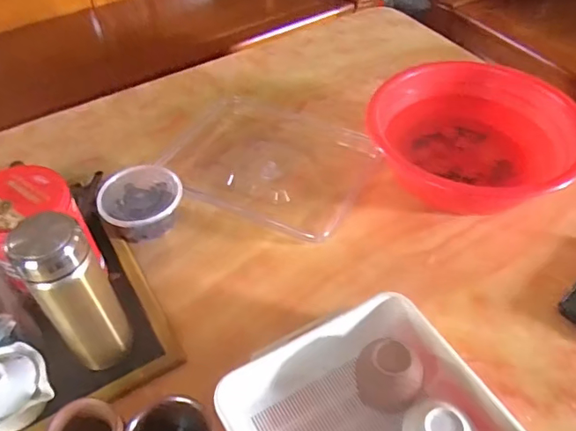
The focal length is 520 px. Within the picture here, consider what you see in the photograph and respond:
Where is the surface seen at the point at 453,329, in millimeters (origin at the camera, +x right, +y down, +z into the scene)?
(195, 135, 611)

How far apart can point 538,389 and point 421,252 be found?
20.9 cm

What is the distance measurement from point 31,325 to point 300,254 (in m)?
0.332

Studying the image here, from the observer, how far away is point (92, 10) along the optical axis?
1548mm

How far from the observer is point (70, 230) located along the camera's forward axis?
47.5 centimetres

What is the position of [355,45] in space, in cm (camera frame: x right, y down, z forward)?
(13.7, -34.6, 105.0)

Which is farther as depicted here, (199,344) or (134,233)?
(134,233)

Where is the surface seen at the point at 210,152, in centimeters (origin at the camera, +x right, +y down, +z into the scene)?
(-12.5, -10.1, 82.8)

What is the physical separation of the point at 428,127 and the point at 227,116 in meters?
0.327

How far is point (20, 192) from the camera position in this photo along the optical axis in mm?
560

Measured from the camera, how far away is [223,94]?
915mm

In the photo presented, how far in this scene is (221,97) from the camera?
0.896 m

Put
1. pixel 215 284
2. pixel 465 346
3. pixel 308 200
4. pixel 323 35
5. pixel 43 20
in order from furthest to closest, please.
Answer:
pixel 43 20
pixel 323 35
pixel 308 200
pixel 215 284
pixel 465 346

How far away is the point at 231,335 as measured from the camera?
621mm

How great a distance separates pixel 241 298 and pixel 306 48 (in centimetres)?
61.1

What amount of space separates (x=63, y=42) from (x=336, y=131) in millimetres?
1033

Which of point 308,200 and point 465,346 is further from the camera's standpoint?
point 308,200

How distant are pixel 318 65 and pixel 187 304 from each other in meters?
0.573

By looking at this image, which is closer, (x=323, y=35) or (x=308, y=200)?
(x=308, y=200)

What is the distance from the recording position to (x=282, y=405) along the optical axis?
55.1cm

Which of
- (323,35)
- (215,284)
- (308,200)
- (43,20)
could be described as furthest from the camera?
(43,20)

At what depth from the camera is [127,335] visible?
0.590 meters

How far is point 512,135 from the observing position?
0.763 m
